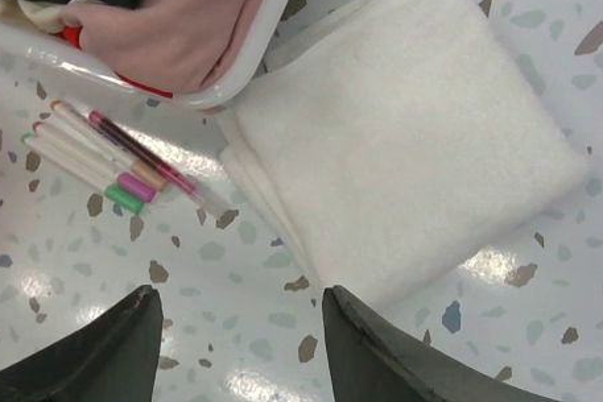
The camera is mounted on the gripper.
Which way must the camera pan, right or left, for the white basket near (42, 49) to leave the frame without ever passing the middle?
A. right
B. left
A. right
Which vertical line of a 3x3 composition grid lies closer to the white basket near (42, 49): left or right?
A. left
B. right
A. left
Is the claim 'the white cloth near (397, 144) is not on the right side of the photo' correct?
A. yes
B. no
B. no
